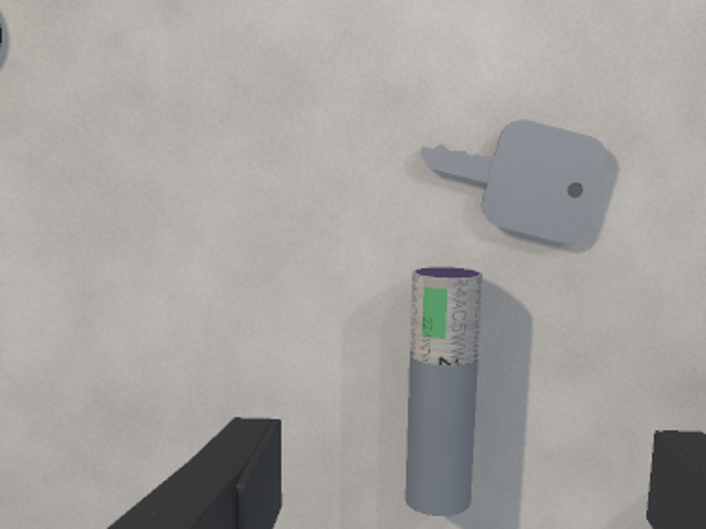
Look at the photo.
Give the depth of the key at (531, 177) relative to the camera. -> 19.8 cm.
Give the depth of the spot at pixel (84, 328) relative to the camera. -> 22.2 cm.
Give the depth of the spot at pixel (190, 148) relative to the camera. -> 21.1 cm.
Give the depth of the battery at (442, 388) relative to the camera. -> 19.4 cm.
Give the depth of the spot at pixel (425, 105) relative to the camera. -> 20.2 cm.
